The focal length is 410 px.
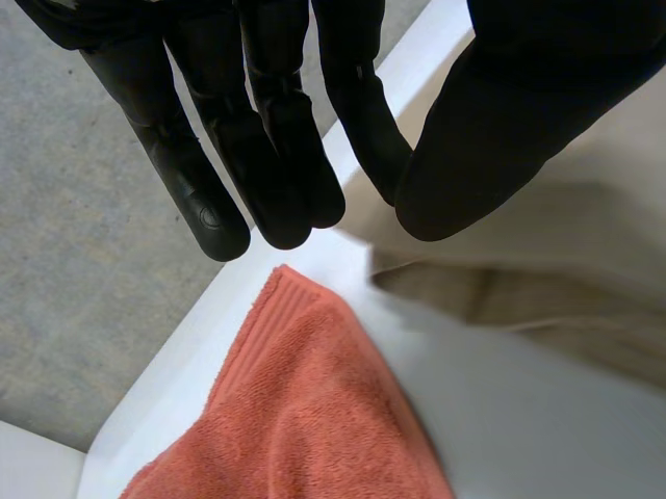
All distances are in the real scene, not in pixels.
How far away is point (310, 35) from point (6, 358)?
2.111ft

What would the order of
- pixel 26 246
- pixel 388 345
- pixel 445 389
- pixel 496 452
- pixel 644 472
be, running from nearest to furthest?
pixel 644 472 < pixel 496 452 < pixel 445 389 < pixel 388 345 < pixel 26 246

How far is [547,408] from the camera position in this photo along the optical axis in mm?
152

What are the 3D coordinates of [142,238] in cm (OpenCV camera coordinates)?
(-28.0, -2.1, 59.3)

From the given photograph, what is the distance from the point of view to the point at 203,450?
24.5 centimetres

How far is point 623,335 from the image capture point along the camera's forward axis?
0.503ft

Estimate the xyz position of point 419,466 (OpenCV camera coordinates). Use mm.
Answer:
(36, 90, 170)

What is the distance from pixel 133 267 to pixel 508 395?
56.4 centimetres

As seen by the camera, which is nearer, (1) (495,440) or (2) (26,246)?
(1) (495,440)

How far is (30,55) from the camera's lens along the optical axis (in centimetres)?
50.9

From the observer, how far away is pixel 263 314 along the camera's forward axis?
318 mm

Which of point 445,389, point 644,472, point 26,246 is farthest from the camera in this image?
point 26,246

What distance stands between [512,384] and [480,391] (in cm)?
1.4

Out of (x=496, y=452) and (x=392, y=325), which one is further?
(x=392, y=325)

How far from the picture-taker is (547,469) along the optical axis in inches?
5.53

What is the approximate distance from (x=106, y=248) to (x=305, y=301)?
40.6 centimetres

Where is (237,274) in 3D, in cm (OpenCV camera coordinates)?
(-13.2, 3.0, 55.9)

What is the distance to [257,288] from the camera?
0.464 metres

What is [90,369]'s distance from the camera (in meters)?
0.592

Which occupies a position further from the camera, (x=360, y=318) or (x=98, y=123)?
(x=98, y=123)

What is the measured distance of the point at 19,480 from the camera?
479mm

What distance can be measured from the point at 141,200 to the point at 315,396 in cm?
46.9

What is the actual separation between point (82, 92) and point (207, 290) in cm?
31.9
